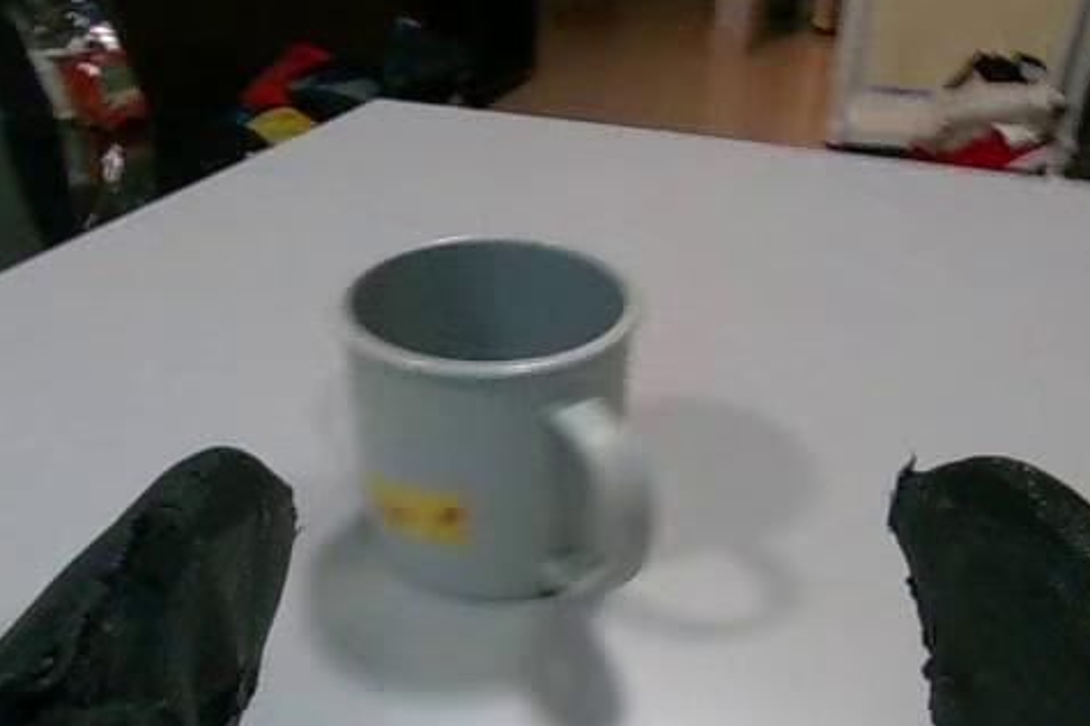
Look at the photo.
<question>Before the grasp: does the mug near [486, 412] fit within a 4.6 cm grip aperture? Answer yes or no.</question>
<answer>no</answer>
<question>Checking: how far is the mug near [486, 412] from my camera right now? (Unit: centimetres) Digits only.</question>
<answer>22</answer>
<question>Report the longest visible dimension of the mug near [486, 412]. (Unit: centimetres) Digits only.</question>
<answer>11</answer>
